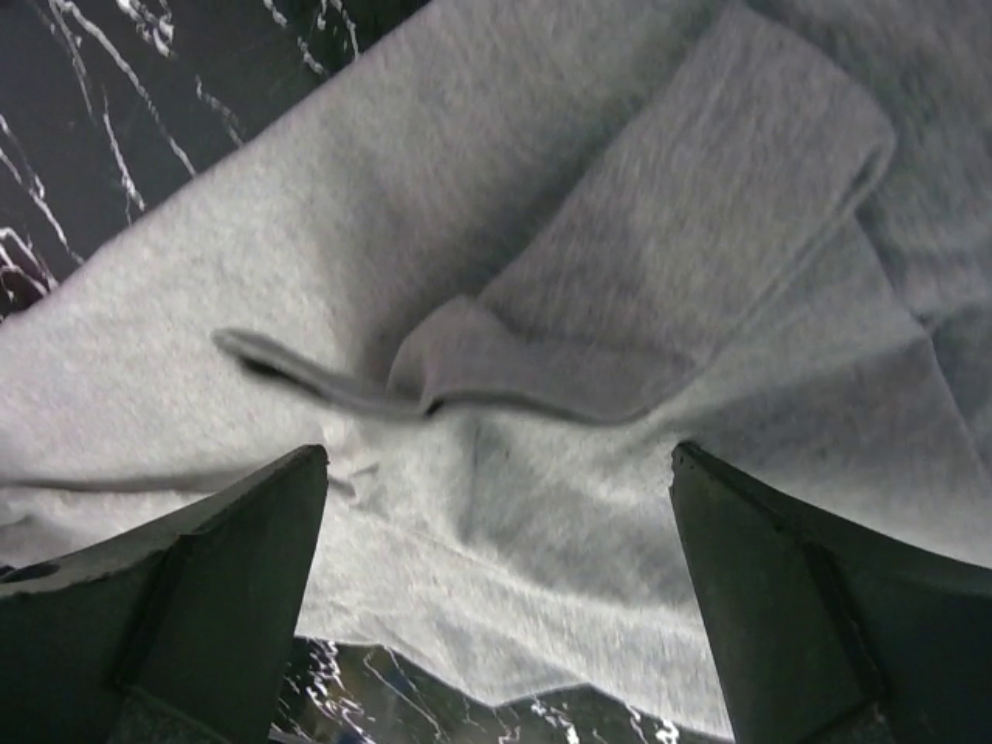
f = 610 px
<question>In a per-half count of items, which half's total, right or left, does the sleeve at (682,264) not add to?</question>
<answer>Left.</answer>
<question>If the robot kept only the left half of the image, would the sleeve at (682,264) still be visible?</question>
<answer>No.</answer>
